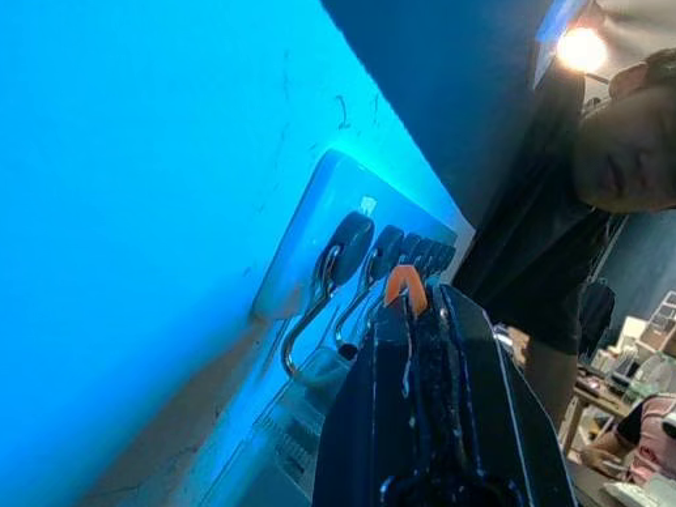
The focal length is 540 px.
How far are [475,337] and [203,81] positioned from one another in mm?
53

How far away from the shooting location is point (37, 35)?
0.052 m

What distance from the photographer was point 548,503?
62mm

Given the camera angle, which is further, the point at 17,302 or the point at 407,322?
the point at 407,322

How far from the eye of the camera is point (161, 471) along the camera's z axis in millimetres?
104

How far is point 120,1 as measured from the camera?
0.186 ft

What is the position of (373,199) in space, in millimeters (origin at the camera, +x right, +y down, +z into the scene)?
(9, -13, 128)

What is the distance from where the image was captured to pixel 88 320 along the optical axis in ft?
0.218

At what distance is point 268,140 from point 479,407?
4.8 cm

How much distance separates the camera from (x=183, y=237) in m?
0.073

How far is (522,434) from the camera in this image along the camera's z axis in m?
0.069

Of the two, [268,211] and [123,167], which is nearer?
[123,167]

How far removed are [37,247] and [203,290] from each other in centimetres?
2.8

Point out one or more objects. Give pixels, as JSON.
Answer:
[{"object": "metal hook", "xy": [315, 311]}]

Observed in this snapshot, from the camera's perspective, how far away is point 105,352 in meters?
0.071

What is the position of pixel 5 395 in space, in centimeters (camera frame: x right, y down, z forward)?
(-3.8, 1.6, 6.3)

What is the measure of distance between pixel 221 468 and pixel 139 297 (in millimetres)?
81
